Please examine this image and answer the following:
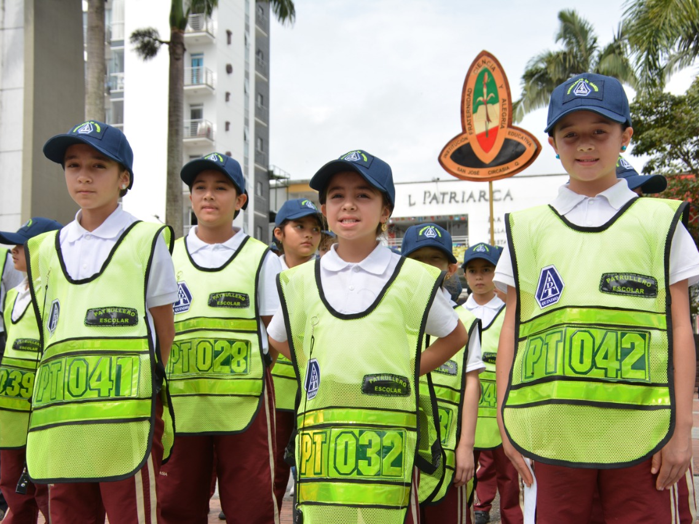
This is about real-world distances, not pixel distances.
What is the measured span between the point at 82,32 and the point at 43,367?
1485 cm

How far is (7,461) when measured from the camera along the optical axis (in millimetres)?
4759

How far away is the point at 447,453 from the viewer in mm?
3672

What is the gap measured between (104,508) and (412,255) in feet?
6.61

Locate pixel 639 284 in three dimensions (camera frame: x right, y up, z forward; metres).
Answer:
(0.92, -0.07, 2.49)

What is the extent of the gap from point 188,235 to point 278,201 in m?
46.7

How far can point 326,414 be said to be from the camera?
273cm

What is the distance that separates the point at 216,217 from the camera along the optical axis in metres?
4.14

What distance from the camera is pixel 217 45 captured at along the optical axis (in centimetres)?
4041

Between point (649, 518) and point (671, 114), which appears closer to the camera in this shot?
point (649, 518)

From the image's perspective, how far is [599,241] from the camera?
2.56 m

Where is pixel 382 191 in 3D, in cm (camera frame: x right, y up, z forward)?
(13, 27, 297)

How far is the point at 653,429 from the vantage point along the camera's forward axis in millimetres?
2394

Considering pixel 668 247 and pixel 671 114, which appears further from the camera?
pixel 671 114

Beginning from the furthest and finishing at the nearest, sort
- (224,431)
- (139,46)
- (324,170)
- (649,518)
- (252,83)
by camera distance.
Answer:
1. (252,83)
2. (139,46)
3. (224,431)
4. (324,170)
5. (649,518)

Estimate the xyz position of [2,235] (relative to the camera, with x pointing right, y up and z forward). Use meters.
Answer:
(-2.48, 0.19, 5.67)

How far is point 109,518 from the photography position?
3026mm

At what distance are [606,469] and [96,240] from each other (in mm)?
2131

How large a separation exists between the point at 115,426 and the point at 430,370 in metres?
1.21

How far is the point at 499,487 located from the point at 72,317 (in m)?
3.20

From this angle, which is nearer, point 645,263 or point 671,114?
point 645,263

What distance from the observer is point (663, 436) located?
2384 millimetres

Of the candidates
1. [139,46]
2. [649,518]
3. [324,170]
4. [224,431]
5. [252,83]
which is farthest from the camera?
[252,83]
